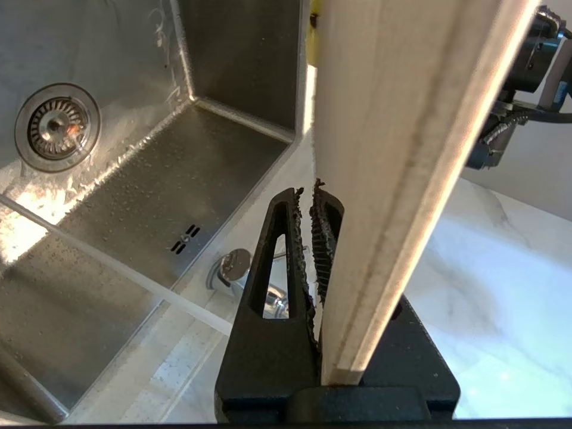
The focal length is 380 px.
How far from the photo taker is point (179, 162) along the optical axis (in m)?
0.600

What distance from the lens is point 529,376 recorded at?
21.14 inches

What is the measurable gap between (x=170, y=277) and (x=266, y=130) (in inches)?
11.56

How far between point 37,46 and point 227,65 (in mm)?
263

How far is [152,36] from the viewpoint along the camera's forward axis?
1.772 ft

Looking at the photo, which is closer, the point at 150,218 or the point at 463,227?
the point at 150,218

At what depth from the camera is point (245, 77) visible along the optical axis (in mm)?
594

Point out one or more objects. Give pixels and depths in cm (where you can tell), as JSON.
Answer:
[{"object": "board", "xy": [403, 149]}, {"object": "wet steel sink floor", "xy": [128, 190], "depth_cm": 56.1}, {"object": "drain", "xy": [58, 126], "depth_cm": 47.3}]

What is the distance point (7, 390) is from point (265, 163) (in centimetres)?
43.4

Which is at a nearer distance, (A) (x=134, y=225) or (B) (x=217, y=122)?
(A) (x=134, y=225)

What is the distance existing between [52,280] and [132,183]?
0.174 metres

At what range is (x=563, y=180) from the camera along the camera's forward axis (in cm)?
65.2

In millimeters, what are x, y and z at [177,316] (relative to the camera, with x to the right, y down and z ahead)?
(-143, 134, 500)

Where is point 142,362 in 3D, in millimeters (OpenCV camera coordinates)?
(-177, 183, 468)

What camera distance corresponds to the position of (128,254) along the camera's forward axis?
50.6cm

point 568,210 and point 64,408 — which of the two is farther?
point 568,210

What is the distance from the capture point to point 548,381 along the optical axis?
1.749 ft

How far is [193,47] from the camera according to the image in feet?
1.949
